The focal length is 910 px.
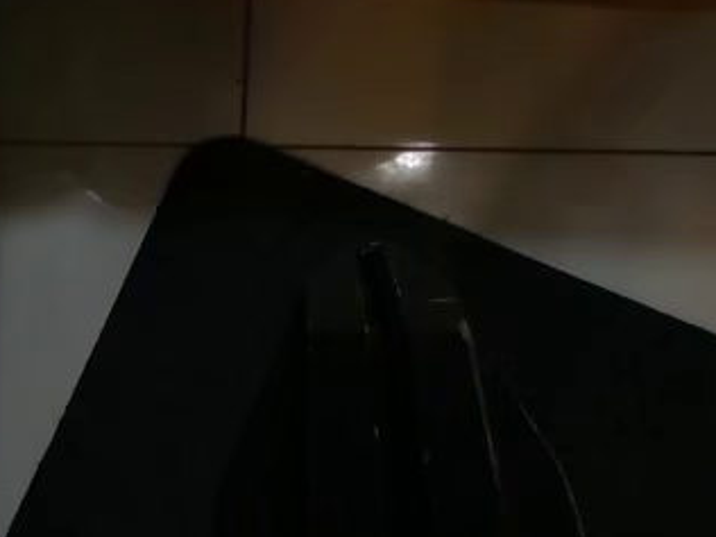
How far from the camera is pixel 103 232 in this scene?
2.060 ft

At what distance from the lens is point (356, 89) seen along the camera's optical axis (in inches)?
25.51

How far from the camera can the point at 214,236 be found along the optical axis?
0.632 meters

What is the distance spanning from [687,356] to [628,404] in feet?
0.173

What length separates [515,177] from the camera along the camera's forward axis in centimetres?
64.4

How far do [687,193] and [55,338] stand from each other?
456mm

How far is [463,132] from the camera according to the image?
64.7cm

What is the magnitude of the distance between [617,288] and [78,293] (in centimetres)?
37.6

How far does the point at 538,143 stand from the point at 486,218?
0.220 ft

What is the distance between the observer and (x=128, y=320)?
0.621 m

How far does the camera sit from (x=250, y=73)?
647 mm

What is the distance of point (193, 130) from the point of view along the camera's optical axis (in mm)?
641

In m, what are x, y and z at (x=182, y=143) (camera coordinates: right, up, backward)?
(-0.127, 0.090, -0.639)

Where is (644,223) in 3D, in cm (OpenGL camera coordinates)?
(20.2, 3.3, -64.3)

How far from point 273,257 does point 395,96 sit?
0.147 m

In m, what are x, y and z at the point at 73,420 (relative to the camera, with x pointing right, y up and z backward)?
(-0.194, -0.103, -0.612)

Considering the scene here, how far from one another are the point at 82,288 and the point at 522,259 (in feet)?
1.012

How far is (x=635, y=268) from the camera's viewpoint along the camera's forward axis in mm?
639
